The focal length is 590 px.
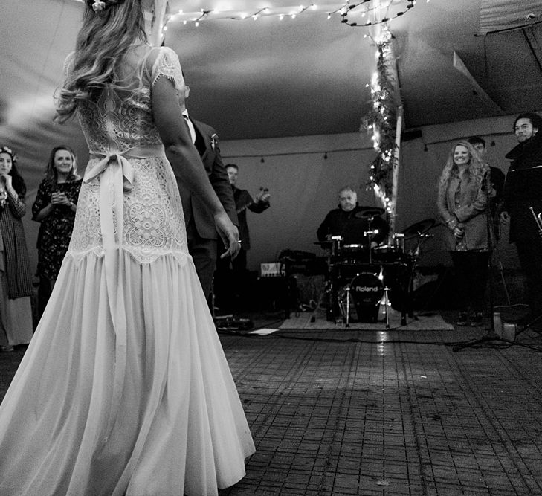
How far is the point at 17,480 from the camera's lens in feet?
5.40

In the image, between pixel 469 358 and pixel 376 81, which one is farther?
pixel 376 81

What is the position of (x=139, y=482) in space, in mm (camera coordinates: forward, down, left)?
(1553, 619, 347)

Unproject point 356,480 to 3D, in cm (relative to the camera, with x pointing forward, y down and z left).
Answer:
(189, 75, -27)

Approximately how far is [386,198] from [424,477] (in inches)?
238

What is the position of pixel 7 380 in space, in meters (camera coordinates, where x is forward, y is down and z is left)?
(3.56, 0.80, 1.59)

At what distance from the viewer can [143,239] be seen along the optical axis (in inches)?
67.9

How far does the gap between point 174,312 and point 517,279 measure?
407 cm

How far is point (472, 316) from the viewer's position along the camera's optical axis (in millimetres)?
6035

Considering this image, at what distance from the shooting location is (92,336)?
168 centimetres

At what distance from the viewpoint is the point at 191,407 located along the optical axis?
167cm

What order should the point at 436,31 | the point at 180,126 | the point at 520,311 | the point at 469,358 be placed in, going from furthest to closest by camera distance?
the point at 436,31, the point at 520,311, the point at 469,358, the point at 180,126

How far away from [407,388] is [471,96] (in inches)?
218

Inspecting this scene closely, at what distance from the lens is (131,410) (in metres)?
1.63

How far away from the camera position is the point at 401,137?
8.67 meters

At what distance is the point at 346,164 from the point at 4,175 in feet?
17.9

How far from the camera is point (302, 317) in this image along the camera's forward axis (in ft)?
23.7

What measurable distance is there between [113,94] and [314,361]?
2.79 m

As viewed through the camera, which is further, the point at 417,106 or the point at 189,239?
the point at 417,106

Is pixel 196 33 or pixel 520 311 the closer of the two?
pixel 520 311

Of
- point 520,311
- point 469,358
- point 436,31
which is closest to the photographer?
point 469,358

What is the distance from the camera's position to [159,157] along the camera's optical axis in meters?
1.80

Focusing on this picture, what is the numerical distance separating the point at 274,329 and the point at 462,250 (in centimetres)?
212
